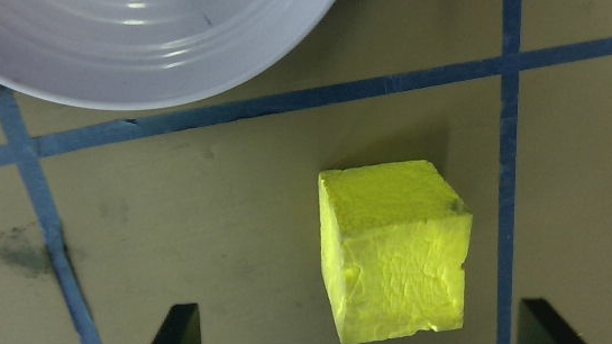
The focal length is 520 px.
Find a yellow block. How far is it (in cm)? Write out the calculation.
Pixel: (393, 265)
Endpoints: (387, 163), (408, 336)
Size in the image = sqrt((408 - 387)^2 + (336 - 163)^2) = 174 px
True size: about 8.3 cm
Distance = focal length * true size / size in the image = 520 * 8.3 / 174 = 24.8 cm
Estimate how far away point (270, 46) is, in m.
0.221
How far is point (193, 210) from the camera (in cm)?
26.5
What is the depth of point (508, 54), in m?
0.263
